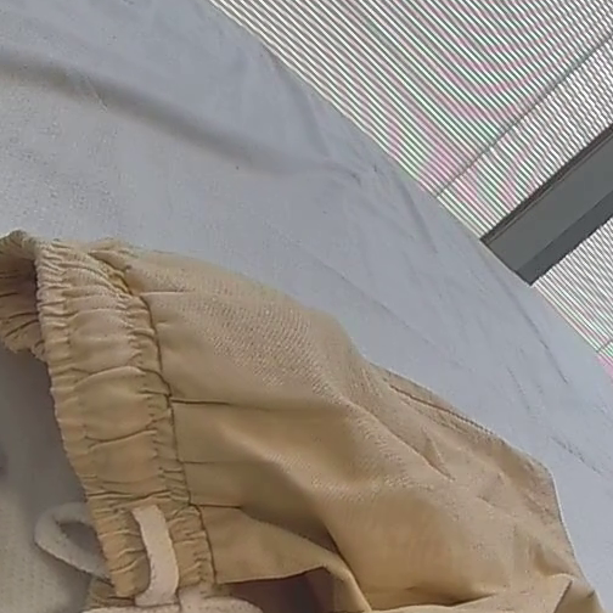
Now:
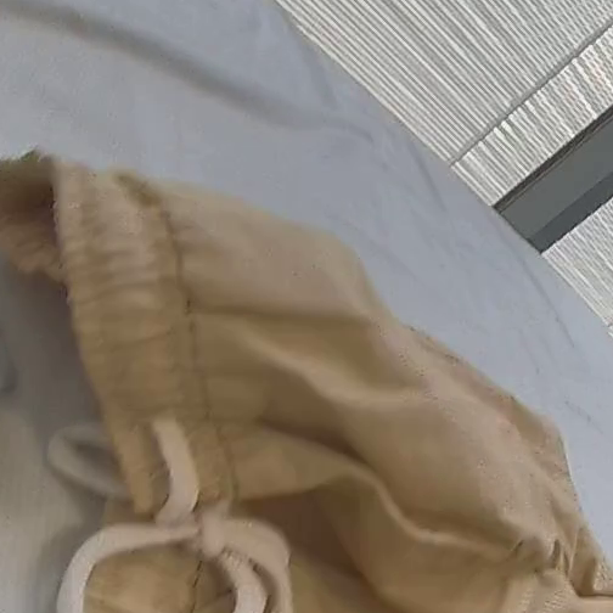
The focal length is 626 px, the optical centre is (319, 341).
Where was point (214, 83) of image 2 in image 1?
[200, 131]
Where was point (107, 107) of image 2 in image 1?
[92, 166]
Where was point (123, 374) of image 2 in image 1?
[104, 465]
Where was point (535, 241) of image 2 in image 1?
[525, 272]
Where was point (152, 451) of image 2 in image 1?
[134, 539]
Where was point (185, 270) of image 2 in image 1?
[165, 362]
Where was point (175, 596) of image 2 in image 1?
out of view
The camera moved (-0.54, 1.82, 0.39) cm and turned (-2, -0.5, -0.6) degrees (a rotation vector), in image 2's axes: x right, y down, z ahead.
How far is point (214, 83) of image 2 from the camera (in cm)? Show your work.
In image 1: (200, 131)
Lens distortion: too large to triangulate
Depth ≈ 44.2 cm
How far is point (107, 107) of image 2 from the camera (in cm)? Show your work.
In image 1: (92, 166)
Lens distortion: too large to triangulate
Depth ≈ 31.3 cm
